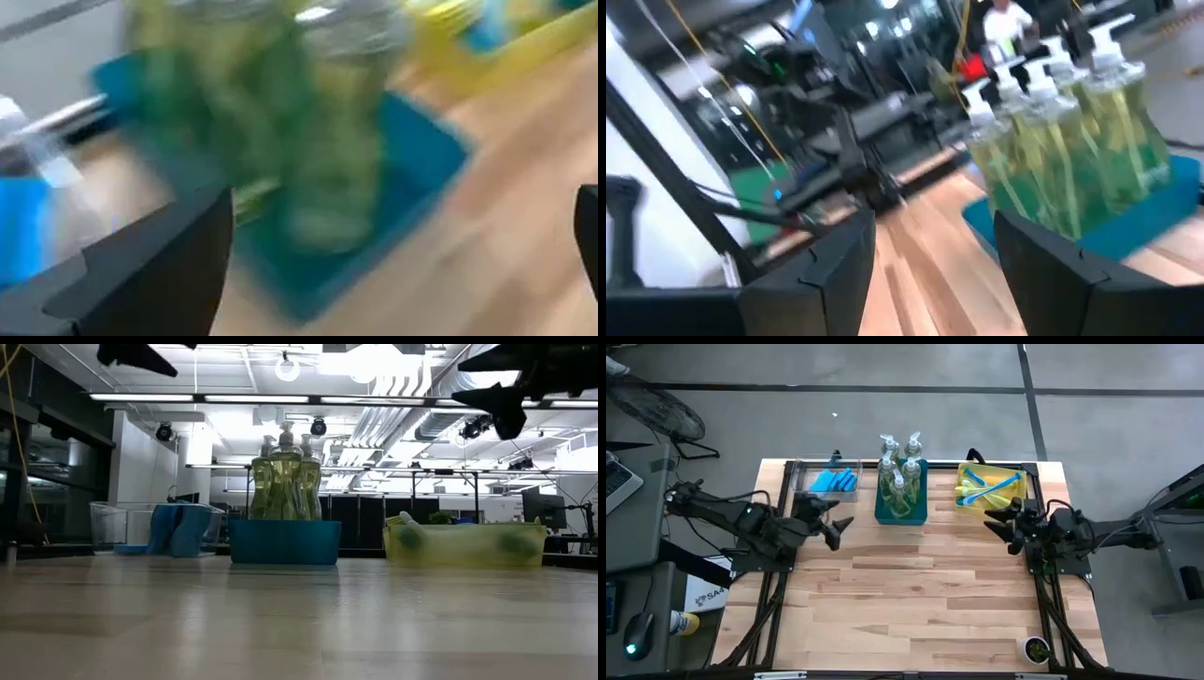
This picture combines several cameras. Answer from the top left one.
In the left-right direction, the bins at x=309, y=275 are displaced from the claw by 5.1 cm left.
Ignoring sideways offset, the bins at x=309, y=275 are ahead of the fingertips along the gripper's pointing direction by 25.1 cm.
In the wrist view, the vertical jog that puts the tool tip in line with the bins at x=309, y=275 is 19.5 cm down.
